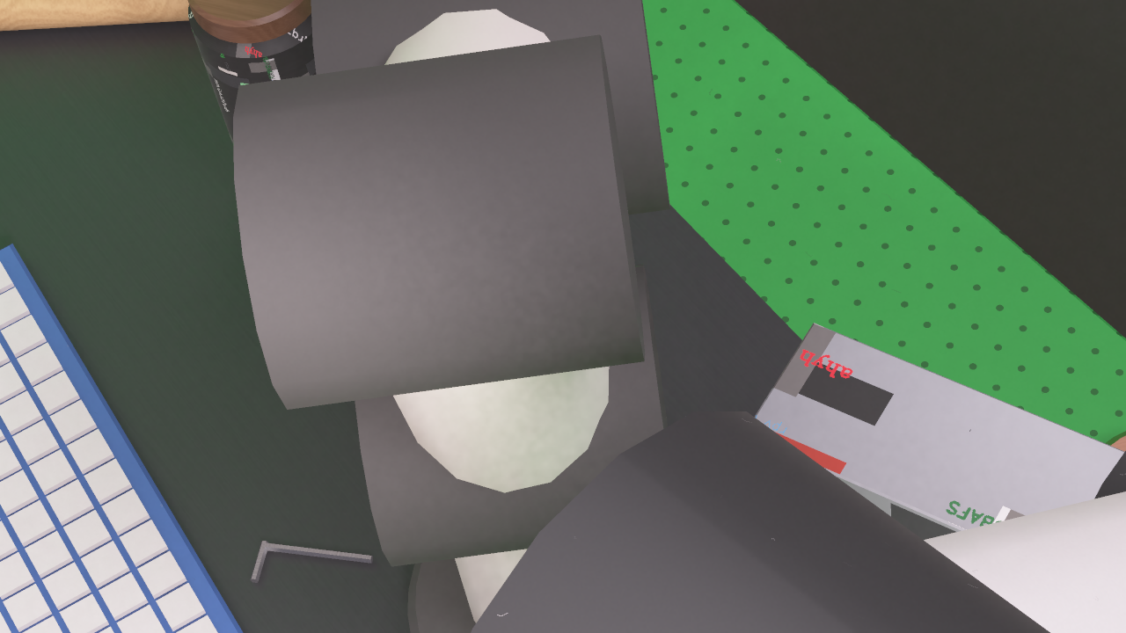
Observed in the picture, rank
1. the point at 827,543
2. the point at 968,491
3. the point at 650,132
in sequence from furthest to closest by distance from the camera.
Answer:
the point at 968,491 > the point at 650,132 > the point at 827,543

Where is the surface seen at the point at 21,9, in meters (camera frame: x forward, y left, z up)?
(1.367, 0.274, 0.155)

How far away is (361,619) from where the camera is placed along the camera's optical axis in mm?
1172

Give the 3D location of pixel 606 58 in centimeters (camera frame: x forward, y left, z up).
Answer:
(87.9, -1.4, 8.4)

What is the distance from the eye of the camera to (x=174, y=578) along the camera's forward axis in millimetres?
1175

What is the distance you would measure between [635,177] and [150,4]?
52.9 centimetres

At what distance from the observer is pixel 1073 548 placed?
56.1 cm

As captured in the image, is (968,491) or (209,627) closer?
(968,491)

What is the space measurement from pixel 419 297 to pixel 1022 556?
0.271 meters

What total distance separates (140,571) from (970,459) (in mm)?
401

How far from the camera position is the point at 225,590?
1.188 meters

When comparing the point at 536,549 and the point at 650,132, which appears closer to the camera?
the point at 536,549

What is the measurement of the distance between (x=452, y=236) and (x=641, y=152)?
0.453 ft

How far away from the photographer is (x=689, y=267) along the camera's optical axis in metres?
1.255

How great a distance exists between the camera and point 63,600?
117.5 cm

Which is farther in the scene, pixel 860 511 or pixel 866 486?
pixel 866 486

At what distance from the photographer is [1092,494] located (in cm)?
94.3

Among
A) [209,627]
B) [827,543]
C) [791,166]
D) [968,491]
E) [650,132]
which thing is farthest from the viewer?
[791,166]

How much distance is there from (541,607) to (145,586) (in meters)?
0.724

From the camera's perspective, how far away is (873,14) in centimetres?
196.0

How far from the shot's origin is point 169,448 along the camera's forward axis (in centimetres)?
123.3

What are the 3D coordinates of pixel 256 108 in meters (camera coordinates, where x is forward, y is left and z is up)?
(0.790, 0.089, 0.061)

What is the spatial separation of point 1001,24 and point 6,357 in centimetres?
81.3
